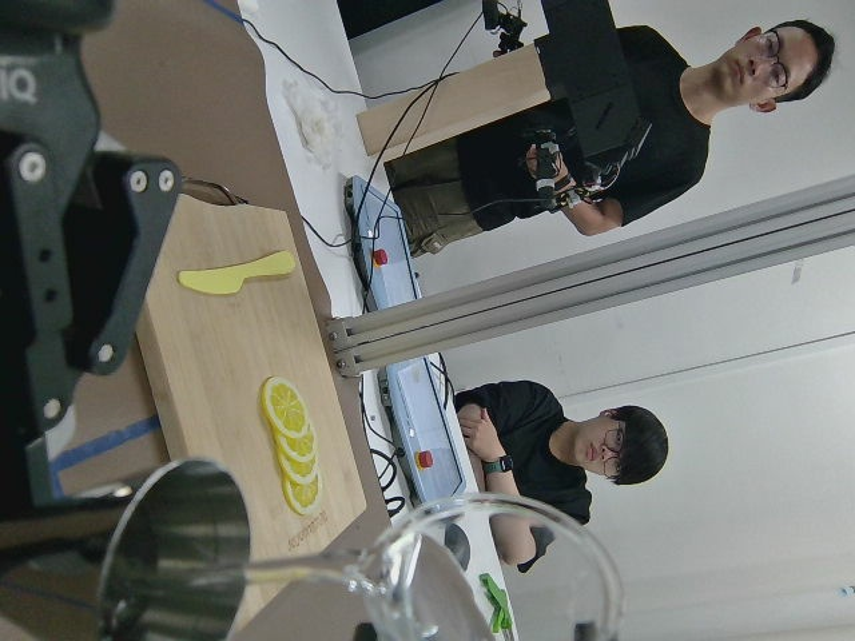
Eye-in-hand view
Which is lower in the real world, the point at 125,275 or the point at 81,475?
The point at 81,475 is lower.
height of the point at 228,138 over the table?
It's 0.0 cm up.
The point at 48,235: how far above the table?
Its height is 23.2 cm.
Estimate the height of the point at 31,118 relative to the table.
It's 24.1 cm up.
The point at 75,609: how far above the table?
Its height is 19.5 cm.
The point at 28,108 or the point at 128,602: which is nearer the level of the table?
The point at 128,602 is lower.
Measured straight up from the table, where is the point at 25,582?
It's 18.4 cm up.
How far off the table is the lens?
The camera is at 33.6 cm.
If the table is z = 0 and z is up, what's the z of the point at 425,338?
It's 11.0 cm up.
